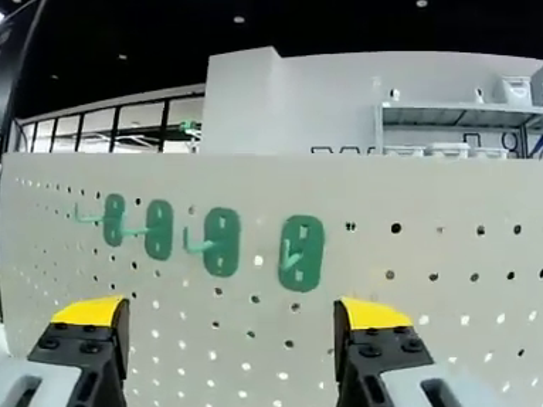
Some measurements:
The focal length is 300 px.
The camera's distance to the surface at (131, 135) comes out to 394 centimetres.
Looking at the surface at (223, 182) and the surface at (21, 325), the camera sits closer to the surface at (223, 182).
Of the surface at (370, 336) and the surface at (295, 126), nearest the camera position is the surface at (370, 336).
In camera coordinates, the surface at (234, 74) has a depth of 277 centimetres.
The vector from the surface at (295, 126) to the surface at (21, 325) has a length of 261 centimetres.
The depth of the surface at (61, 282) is 26 centimetres.
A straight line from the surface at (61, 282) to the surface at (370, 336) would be 31 centimetres long.
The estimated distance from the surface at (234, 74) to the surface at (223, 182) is 290 centimetres.
